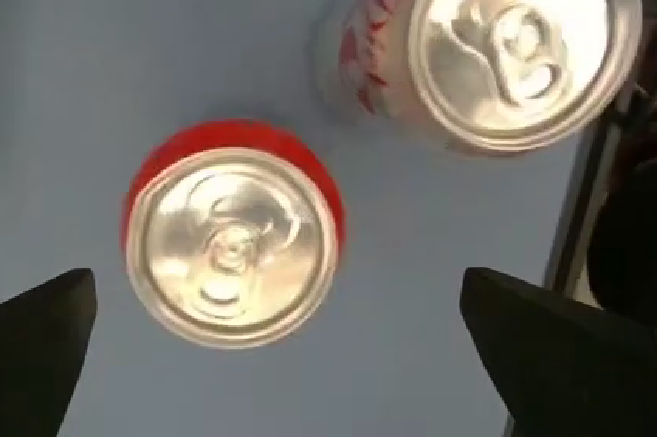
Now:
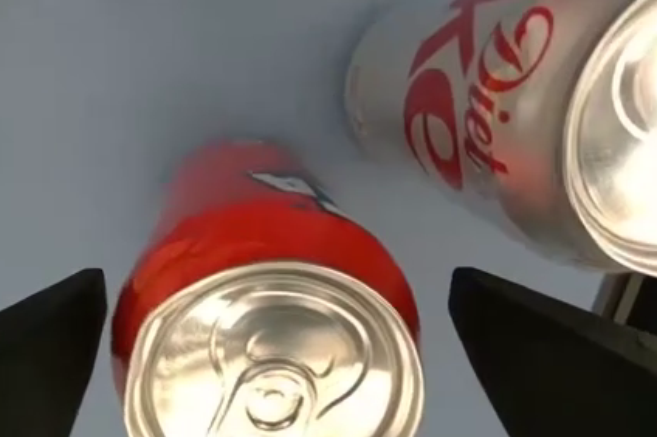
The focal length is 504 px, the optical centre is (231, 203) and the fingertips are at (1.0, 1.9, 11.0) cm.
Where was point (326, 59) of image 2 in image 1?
[297, 47]
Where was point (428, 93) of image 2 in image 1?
[347, 46]
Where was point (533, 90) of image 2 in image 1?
[394, 23]
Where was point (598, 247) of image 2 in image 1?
[447, 129]
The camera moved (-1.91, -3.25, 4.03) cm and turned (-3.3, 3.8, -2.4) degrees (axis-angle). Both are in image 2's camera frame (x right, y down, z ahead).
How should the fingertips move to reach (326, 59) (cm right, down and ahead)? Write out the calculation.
In image 1: (297, 47)
Lens distortion: small
With the camera's turn undone = (297, 47) rotated by (3.3, -3.8, 2.4) degrees = (271, 18)
Disparity in x = 271 - 326 = -55 px
Pixels from centre = 271 - 231 = 40 px
Depth = (focal length * move right - pixels from centre * move ahead) / disparity = (504 * (-1.91) - 40 * 4.03) / (-55) = (-962.64 - 161.2) / (-55) = -1123.84 / (-55) = 20.4 cm
Right of the camera = (x - centre x) * depth / focal length = (326 - 231) * 20.4 / 504 = 3.8 cm
Down from the camera = (y - centre y) * depth / focal length = (59 - 203) * 20.4 / 504 = -5.8 cm
Offset = (right, down, depth) - fingertips = (3.8, -5.8, 20.4) - (1.0, 1.9, 11.0) = (2.8, -7.7, 9.4) cm
Between the fingers? no
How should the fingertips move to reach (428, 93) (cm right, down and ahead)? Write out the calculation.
In image 1: (347, 46)
Lens distortion: small
With the camera's turn undone = (347, 46) rotated by (3.3, -3.8, 2.4) degrees = (321, 20)
Disparity in x = 321 - 428 = -107 px
Pixels from centre = 321 - 231 = 90 px
Depth = (focal length * move right - pixels from centre * move ahead) / disparity = (504 * (-1.91) - 90 * 4.03) / (-107) = (-962.64 - 362.7) / (-107) = -1325.34 / (-107) = 12.4 cm
Right of the camera = (x - centre x) * depth / focal length = (428 - 231) * 12.4 / 504 = 4.8 cm
Down from the camera = (y - centre y) * depth / focal length = (93 - 203) * 12.4 / 504 = -2.7 cm
Offset = (right, down, depth) - fingertips = (4.8, -2.7, 12.4) - (1.0, 1.9, 11.0) = (3.8, -4.6, 1.4) cm
Between the fingers? no
